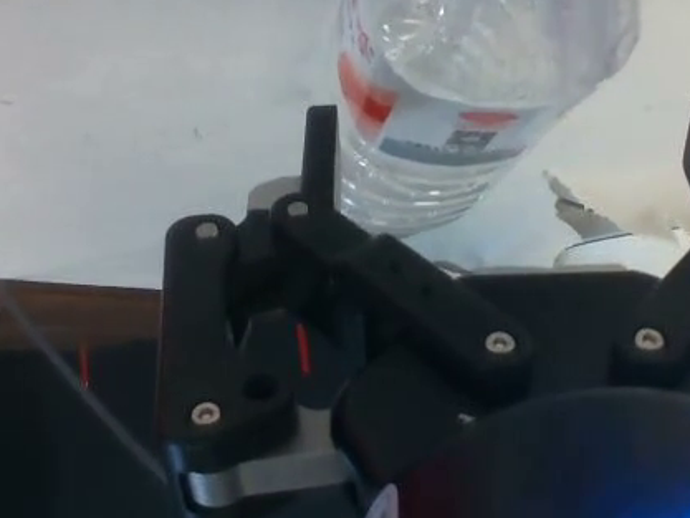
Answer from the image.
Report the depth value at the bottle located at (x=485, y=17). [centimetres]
20.9
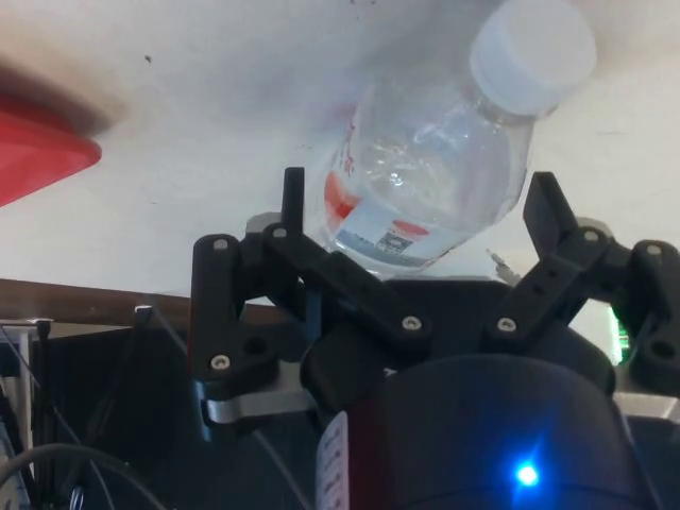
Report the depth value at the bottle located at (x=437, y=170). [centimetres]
21.2
